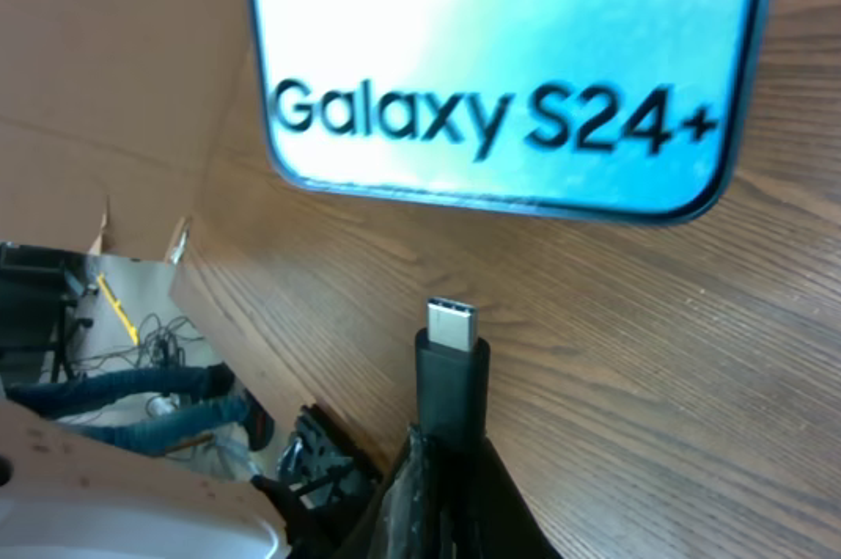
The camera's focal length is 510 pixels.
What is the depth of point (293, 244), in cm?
62.2
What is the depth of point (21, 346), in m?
3.15
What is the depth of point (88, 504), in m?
0.23
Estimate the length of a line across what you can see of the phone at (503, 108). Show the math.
Physical span ≈ 7.4 cm
Opposite edges: (263, 108), (745, 108)
Apparent span = 745 - 263 = 482 px
